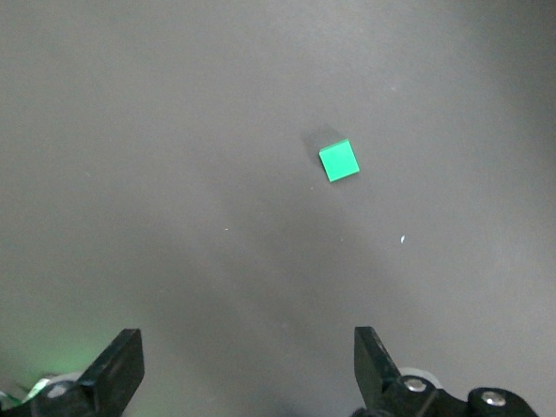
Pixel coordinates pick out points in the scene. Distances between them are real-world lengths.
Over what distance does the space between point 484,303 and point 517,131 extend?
8.33 inches

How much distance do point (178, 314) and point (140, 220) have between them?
150 mm

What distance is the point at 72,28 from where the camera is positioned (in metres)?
0.448

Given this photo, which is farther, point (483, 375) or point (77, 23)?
point (483, 375)

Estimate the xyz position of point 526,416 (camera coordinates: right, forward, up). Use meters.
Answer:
(0.062, 0.090, -0.052)

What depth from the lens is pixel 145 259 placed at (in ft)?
1.702

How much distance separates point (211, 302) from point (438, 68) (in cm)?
41.3

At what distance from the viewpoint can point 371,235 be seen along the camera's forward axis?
458 millimetres

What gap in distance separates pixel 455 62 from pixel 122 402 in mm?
428

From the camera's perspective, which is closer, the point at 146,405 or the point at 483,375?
the point at 483,375

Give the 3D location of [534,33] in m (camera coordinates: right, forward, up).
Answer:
(0.262, 0.376, 0.179)

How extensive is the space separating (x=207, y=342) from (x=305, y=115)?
0.356m

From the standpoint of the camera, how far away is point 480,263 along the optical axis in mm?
445

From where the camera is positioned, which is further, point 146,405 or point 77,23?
point 146,405

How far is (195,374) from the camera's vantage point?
55.8 centimetres

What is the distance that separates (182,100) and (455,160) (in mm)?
332

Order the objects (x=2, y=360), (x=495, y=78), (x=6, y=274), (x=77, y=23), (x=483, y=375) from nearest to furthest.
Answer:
(x=495, y=78), (x=77, y=23), (x=483, y=375), (x=6, y=274), (x=2, y=360)

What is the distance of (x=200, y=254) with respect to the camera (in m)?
0.502

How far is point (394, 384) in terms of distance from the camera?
0.108 meters

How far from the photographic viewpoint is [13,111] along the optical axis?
1.610 ft

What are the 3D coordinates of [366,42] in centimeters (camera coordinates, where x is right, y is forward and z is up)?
(9.7, 40.2, 18.2)

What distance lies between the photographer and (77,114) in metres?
0.477

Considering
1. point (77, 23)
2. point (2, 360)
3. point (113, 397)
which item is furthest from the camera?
point (2, 360)
